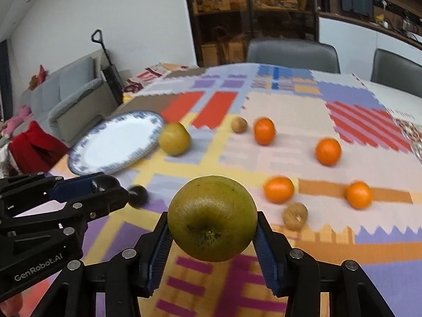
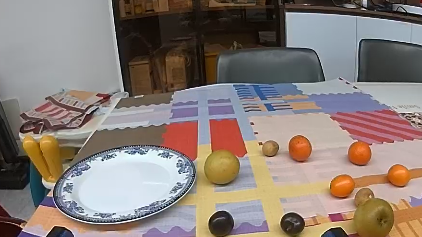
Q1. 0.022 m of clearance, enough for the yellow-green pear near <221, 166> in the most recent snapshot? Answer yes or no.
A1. no

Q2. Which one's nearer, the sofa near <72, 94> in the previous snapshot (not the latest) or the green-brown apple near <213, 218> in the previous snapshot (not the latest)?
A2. the green-brown apple

